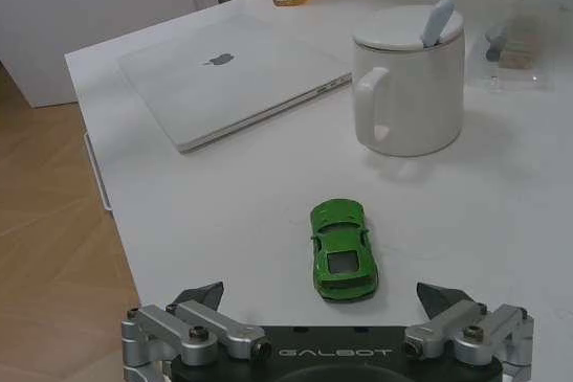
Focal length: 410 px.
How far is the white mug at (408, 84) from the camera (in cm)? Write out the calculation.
True size ≈ 11.5 cm
Opposite edges: (408, 6), (408, 155)
Apparent size = 155 - 6 = 149 px
Distance = focal length × true size / apparent size = 410 × 11.5 / 149 = 31.6 cm
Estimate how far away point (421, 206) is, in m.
0.29
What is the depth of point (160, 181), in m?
0.35
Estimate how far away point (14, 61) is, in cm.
207.8
